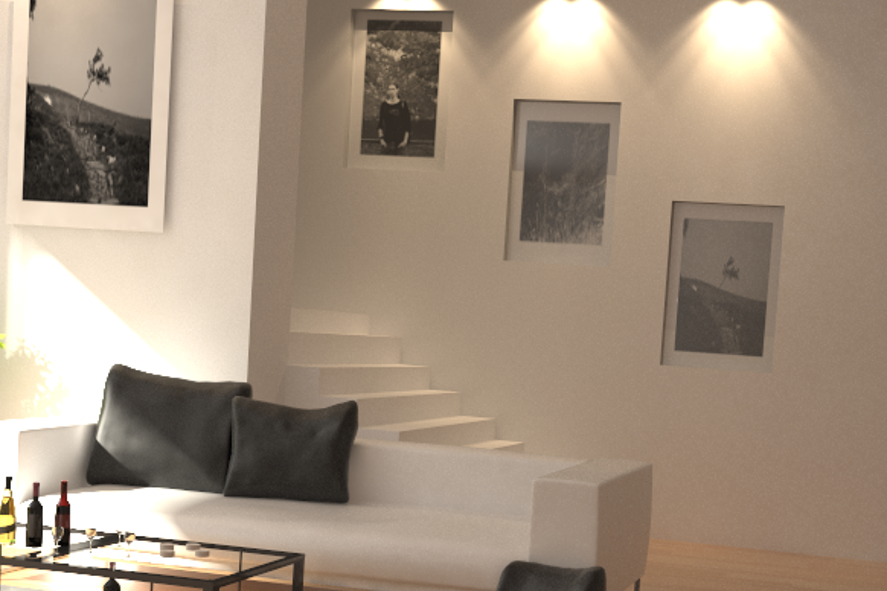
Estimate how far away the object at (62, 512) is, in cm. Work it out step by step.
Edges: (62, 481), (62, 551)
True size ≈ 26.4 cm
Apparent size = 551 - 481 = 70 px
Focal length ≈ 1350 px
Depth = focal length · true size / apparent size = 1350 · 26.4 / 70 = 509.1 cm
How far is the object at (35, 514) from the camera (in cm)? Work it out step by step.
Edges: (35, 481), (34, 547)
True size ≈ 24.5 cm
Apparent size = √((35 - 34)² + (547 - 481)²) = 66 px
Depth = focal length · true size / apparent size = 1350 · 24.5 / 66 = 501.1 cm
